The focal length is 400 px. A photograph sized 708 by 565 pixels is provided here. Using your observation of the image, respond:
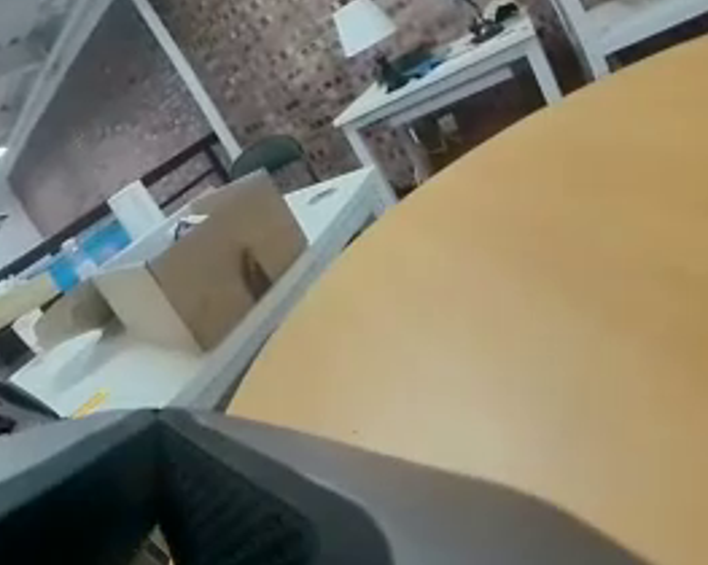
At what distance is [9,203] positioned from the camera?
3.52 m

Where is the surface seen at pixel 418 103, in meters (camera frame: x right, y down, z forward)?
(0.262, -0.620, 1.448)

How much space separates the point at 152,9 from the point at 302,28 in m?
1.11

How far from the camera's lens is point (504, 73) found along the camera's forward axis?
132.0cm

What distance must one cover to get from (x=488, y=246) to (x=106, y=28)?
3251 mm

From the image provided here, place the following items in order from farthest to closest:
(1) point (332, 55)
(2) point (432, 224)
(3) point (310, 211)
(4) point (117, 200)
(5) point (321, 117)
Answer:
(5) point (321, 117) > (1) point (332, 55) > (4) point (117, 200) > (3) point (310, 211) > (2) point (432, 224)

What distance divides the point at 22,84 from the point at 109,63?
5.008 ft

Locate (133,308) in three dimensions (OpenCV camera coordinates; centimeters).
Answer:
(-30.0, 4.6, 51.6)

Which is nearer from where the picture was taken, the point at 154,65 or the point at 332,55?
the point at 332,55

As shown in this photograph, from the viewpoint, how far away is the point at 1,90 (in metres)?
2.73

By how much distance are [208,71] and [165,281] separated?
2477 millimetres

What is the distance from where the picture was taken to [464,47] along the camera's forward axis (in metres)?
1.44

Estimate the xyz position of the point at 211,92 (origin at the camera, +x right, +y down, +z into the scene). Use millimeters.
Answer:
(-904, -1301, 2473)

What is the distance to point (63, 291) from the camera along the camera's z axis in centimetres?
92.4

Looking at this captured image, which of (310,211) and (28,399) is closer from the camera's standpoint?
(28,399)

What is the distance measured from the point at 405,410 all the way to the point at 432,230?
0.895 feet

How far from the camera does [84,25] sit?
89.43 inches

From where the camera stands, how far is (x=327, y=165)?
258.4 centimetres

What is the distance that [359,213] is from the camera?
750mm

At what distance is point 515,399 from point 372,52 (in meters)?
2.13

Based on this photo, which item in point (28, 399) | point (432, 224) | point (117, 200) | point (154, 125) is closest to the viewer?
point (28, 399)

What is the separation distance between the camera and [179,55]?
89.72 inches

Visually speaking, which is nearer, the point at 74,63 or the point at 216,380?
the point at 216,380
